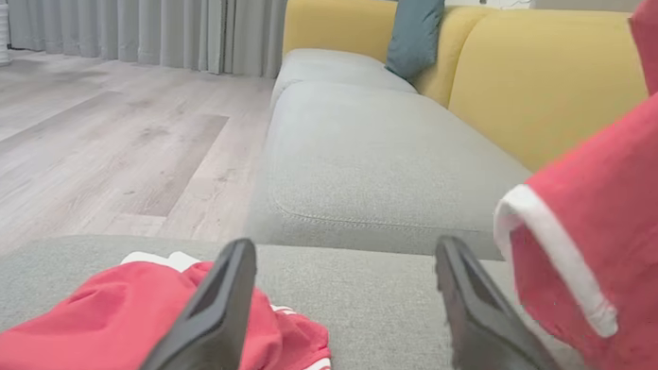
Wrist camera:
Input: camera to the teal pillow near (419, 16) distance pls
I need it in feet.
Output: The teal pillow near (419, 16) has a depth from the camera of 6.1ft.
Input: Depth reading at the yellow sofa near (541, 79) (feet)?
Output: The yellow sofa near (541, 79) is at a depth of 3.5ft.
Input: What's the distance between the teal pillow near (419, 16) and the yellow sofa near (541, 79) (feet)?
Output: The direct distance between the teal pillow near (419, 16) and the yellow sofa near (541, 79) works out to 3.0ft.
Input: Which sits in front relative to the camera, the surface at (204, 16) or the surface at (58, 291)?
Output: Of the surface at (204, 16) and the surface at (58, 291), the lower depth value goes to the surface at (58, 291).
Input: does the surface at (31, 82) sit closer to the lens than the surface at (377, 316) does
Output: no
